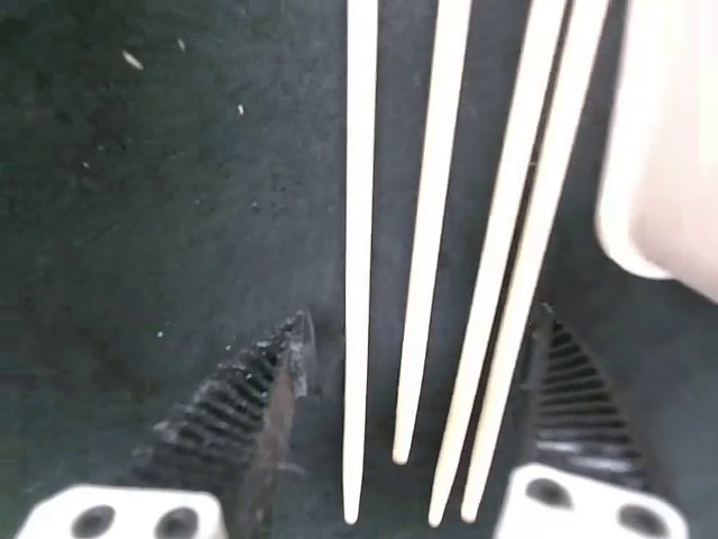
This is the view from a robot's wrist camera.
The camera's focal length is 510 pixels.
Question: I'm trying to tell which is farther from the camera, the loose chopsticks seen at 361,225 or the spot at 681,386.
Answer: the spot at 681,386

Question: The spot at 486,18 — depth?
Answer: around 11.2 cm

Question: Which would the camera see as farther away: the spot at 114,355 or the spot at 355,28?
Answer: the spot at 114,355

Question: Which is the far one, the spot at 513,365 or the spot at 202,54?
Answer: the spot at 513,365

Question: distance from camera to the spot at 384,126?
Answer: around 11.9 cm

Question: What distance is there between the spot at 114,355 and the loose chopsticks seen at 361,225?
Answer: around 7.3 cm

